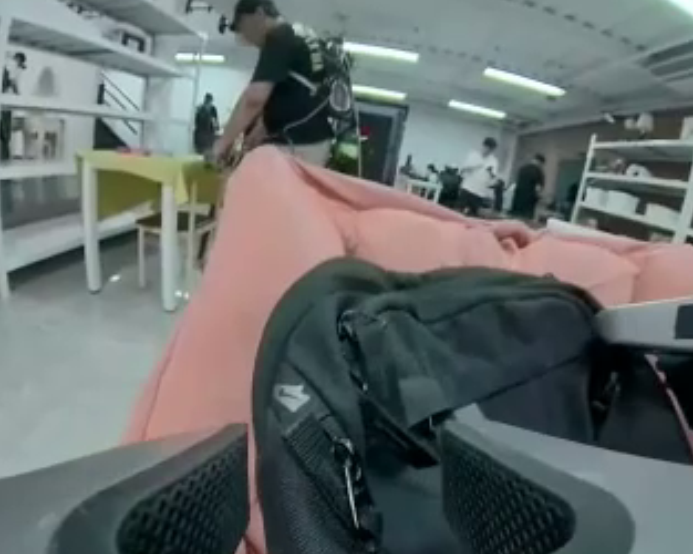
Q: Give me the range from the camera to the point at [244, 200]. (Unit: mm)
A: I'd estimate 278mm.
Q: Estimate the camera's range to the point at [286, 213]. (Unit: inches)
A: 11.3in.
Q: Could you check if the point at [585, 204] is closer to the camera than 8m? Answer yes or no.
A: Yes.
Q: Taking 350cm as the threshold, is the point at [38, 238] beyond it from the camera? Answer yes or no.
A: No.
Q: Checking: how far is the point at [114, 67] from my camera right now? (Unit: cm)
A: 223.4cm or so.
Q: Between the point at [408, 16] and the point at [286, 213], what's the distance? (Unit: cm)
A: About 477.8cm, straight-line.
